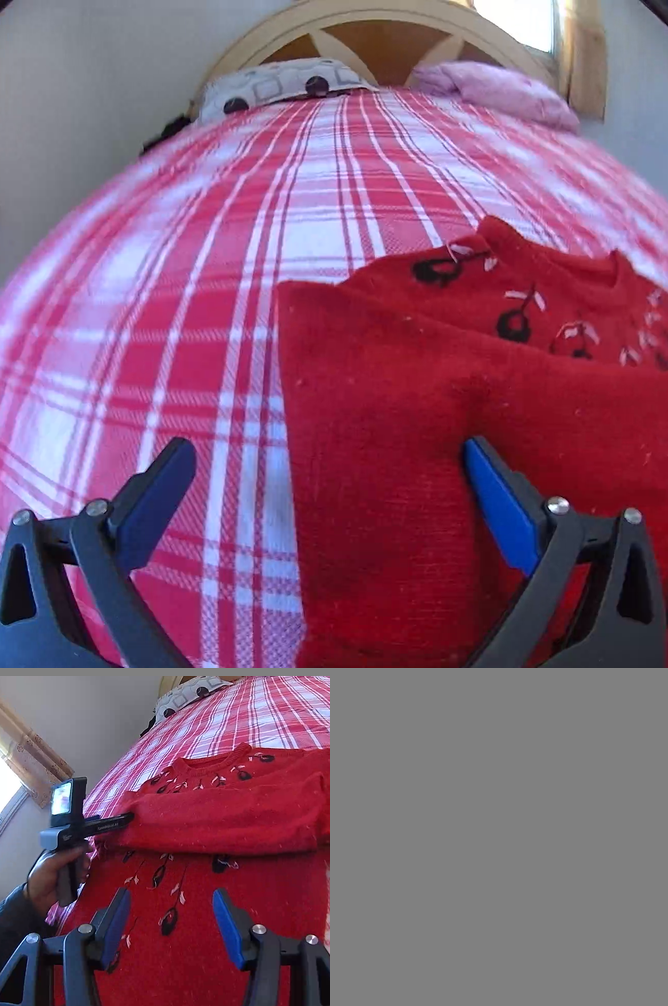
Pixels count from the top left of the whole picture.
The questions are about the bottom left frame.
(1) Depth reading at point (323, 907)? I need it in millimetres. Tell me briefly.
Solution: The camera is separated from point (323, 907) by 93mm.
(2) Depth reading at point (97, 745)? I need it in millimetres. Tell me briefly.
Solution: The camera is separated from point (97, 745) by 1653mm.
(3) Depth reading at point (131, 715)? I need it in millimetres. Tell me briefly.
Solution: The camera is separated from point (131, 715) by 1768mm.
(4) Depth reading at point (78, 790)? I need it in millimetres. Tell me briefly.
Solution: The camera is separated from point (78, 790) by 273mm.
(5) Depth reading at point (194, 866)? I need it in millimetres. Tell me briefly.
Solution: The camera is separated from point (194, 866) by 207mm.
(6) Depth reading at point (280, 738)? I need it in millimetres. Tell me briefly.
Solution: The camera is separated from point (280, 738) by 263mm.
